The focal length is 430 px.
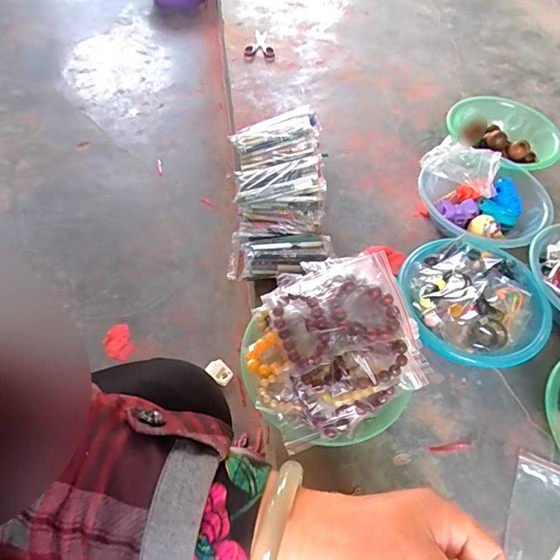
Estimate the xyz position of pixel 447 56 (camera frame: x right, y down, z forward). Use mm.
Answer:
(474, -631, 1204)

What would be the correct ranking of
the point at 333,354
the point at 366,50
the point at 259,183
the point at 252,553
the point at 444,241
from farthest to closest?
the point at 366,50 > the point at 259,183 > the point at 444,241 > the point at 333,354 > the point at 252,553

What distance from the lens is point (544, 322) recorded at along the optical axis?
618 mm

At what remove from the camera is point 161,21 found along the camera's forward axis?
1525 mm

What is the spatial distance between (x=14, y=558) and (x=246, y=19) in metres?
1.397

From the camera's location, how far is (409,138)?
3.219 ft

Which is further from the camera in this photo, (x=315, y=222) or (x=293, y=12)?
(x=293, y=12)

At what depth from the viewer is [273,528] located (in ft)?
0.761

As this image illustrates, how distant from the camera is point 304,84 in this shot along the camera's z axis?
109.4 centimetres

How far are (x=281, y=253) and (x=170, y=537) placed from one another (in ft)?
1.796

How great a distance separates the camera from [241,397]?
82.2cm

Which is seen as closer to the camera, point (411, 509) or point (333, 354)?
point (411, 509)

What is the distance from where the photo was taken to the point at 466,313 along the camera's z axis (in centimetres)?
62.1

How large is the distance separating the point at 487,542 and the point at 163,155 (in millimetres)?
1157

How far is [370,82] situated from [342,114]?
152mm

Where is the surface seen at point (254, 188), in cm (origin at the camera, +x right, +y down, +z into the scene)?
(-4.5, -16.5, 76.2)

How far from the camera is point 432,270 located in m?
0.671

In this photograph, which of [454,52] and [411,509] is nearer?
[411,509]

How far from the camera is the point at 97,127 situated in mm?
1263

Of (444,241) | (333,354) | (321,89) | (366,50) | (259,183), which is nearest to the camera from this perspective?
(333,354)

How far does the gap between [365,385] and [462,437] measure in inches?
8.40

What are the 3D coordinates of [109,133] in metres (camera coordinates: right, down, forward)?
(-0.498, -0.427, 1.241)

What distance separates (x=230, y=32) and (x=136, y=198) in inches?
22.52
